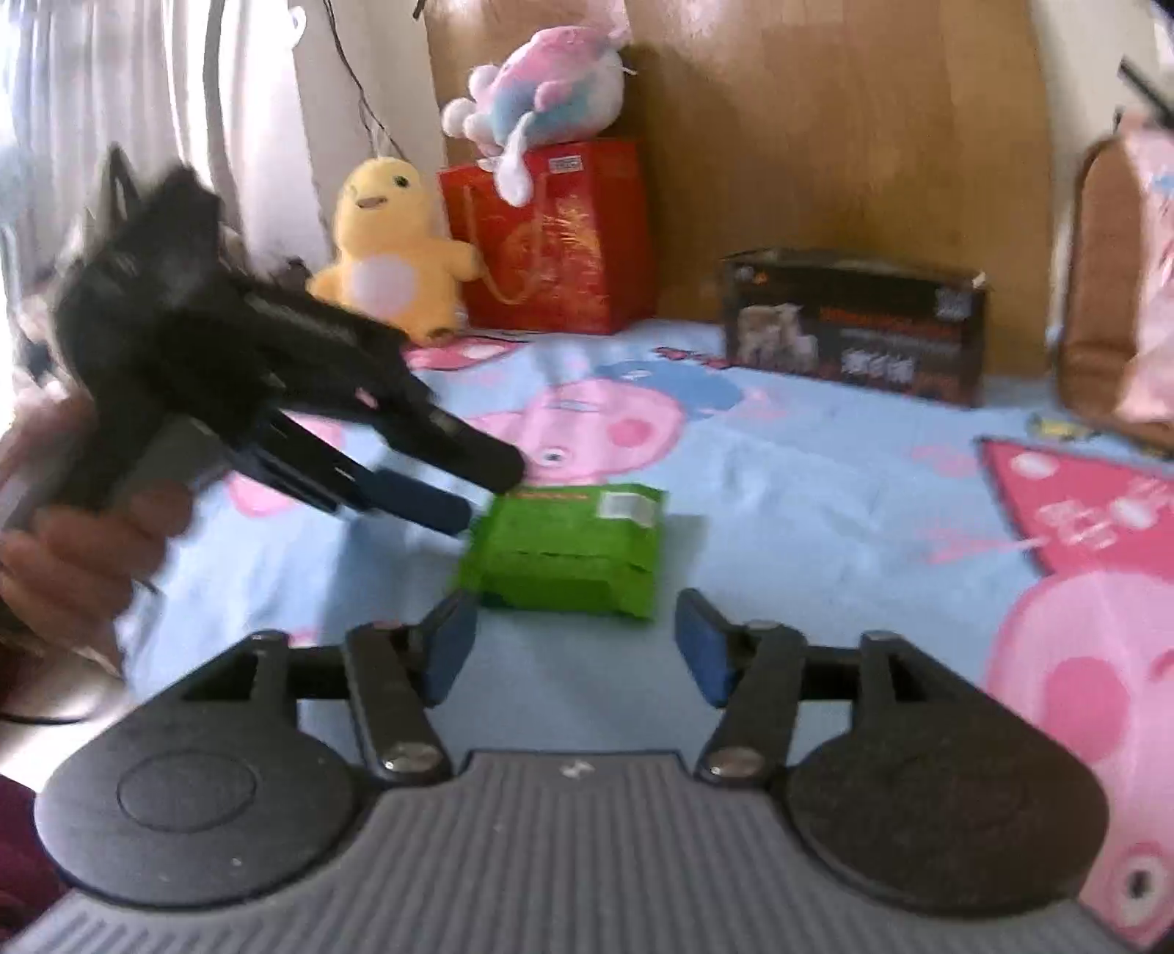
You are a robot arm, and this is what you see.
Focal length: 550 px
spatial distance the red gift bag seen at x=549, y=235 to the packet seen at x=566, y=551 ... 40.3 centimeters
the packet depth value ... 20.7 centimeters
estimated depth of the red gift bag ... 50.8 centimeters
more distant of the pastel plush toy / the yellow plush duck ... the yellow plush duck
